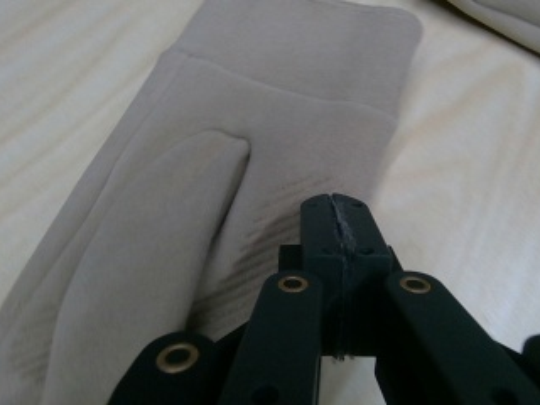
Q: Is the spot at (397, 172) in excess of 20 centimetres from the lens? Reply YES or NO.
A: NO.
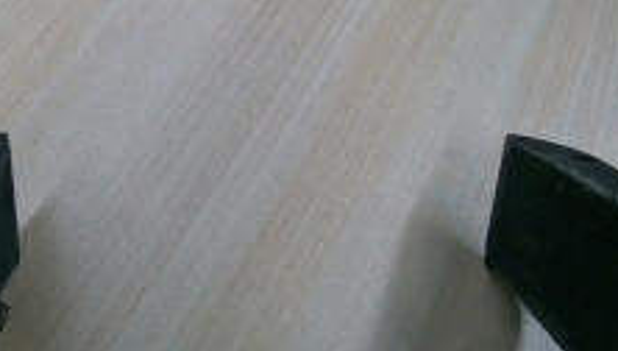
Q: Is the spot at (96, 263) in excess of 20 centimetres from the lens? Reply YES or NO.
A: NO.
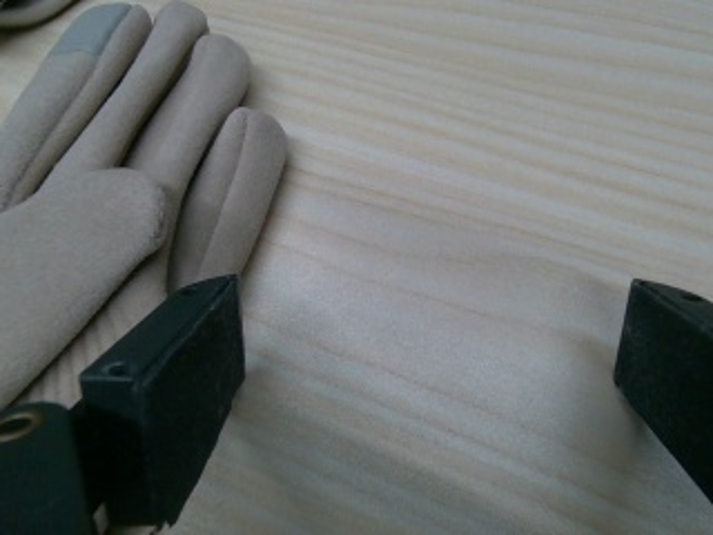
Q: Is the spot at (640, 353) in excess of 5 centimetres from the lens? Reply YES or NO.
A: YES.
